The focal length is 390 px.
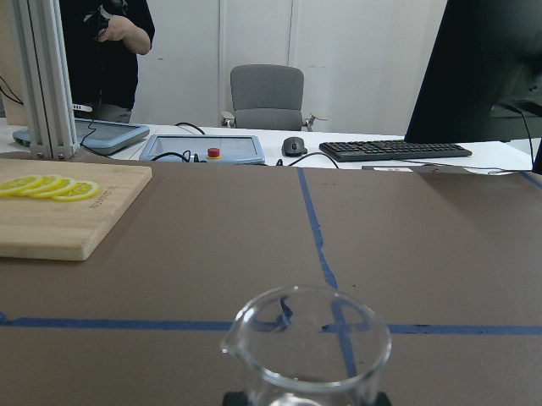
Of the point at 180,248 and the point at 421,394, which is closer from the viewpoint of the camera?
the point at 421,394

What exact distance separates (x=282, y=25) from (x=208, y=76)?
53.7 cm

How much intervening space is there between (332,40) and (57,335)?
94.84 inches

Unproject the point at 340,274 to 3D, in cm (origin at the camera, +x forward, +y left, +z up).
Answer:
(38.8, -6.8, -7.2)

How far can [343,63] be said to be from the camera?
244.1 cm

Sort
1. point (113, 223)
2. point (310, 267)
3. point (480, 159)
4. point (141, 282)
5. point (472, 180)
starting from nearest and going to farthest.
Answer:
point (141, 282)
point (310, 267)
point (113, 223)
point (472, 180)
point (480, 159)

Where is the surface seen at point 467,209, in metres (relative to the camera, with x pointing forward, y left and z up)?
(0.557, -0.277, -0.011)

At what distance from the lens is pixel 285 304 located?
0.30m

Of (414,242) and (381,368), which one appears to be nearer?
(381,368)

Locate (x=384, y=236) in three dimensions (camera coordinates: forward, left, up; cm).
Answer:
(46.7, -13.5, -4.2)

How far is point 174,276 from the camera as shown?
1.211 ft

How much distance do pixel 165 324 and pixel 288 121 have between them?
207.4cm

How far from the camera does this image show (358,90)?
98.89 inches

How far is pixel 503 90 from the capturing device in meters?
0.75

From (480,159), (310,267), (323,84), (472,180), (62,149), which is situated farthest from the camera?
(323,84)

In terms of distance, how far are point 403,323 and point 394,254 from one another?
11.4 cm

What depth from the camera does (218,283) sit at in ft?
1.19

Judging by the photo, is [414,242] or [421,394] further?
[414,242]

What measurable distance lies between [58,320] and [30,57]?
0.43m

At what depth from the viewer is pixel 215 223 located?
18.54 inches

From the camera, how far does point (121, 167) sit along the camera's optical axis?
57.5 centimetres

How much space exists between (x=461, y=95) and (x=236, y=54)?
1.89 meters

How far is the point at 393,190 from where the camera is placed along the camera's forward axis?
60.5 cm
